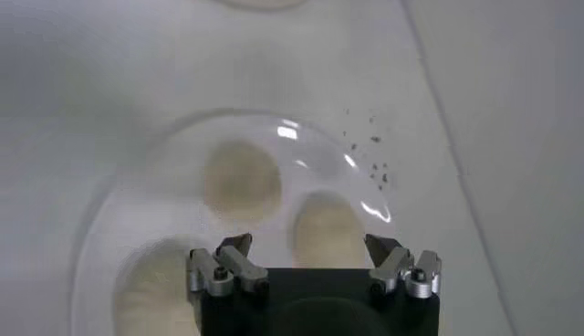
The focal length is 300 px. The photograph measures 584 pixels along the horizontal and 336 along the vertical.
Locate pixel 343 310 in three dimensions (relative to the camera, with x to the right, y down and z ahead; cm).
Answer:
(2.1, 6.3, 13.2)

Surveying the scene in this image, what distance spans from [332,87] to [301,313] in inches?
12.25

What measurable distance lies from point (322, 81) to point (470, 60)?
24.6cm

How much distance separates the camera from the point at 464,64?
461 mm

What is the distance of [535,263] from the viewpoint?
375 mm

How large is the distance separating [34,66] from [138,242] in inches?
7.44

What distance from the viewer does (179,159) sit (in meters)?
0.28

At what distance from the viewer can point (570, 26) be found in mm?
338

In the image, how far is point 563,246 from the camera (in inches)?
13.72

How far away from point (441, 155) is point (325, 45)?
0.739 ft

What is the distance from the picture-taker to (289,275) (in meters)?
0.16

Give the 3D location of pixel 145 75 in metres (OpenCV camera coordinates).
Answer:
(-0.154, -0.097, 0.306)

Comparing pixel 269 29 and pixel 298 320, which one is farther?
pixel 269 29

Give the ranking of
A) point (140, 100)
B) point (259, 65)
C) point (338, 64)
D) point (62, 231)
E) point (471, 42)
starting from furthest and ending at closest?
point (471, 42), point (338, 64), point (259, 65), point (140, 100), point (62, 231)

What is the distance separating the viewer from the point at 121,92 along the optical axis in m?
0.29

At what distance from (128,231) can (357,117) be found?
0.944ft

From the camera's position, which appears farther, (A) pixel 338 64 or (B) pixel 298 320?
(A) pixel 338 64

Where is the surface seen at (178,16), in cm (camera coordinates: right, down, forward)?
(-13.2, -17.2, 33.5)

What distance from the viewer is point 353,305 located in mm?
136

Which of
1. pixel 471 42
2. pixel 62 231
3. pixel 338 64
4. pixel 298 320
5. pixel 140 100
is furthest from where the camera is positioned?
pixel 471 42

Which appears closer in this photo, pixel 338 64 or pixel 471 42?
pixel 338 64

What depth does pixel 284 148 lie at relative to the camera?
32.8 centimetres

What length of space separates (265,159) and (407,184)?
195mm
